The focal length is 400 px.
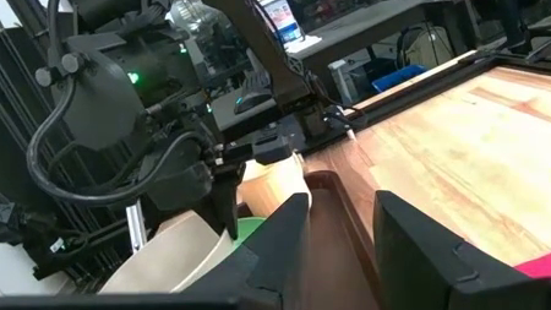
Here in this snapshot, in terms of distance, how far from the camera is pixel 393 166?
0.580 meters

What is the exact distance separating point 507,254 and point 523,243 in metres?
0.018

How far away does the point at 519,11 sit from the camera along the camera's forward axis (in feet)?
8.711

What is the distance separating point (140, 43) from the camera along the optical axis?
329 mm

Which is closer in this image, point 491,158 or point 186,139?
point 186,139

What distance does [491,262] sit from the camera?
2.45 inches

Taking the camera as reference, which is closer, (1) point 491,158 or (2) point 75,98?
(2) point 75,98

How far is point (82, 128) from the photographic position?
30.2 centimetres

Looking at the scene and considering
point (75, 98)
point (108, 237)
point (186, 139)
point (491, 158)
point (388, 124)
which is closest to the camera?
point (75, 98)

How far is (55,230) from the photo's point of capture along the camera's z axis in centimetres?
91.6

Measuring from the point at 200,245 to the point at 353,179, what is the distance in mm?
242

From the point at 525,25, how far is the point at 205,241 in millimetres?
3245

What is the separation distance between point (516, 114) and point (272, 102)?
0.680 metres

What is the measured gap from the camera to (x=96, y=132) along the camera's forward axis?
30.2 cm

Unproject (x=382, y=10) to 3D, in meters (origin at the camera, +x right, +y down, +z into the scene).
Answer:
(0.364, -0.490, 1.298)

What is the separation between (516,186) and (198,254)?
0.378 m

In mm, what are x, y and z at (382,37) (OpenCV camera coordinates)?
(312, -341, 1116)

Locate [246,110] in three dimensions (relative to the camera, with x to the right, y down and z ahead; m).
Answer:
(-0.083, -0.132, 1.182)

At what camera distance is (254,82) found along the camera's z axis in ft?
4.316

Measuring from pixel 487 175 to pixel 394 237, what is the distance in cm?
42.3

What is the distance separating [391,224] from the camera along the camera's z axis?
0.083 meters

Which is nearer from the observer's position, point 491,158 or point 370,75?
point 491,158

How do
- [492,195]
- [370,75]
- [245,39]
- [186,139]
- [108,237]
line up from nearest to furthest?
[186,139], [492,195], [245,39], [108,237], [370,75]
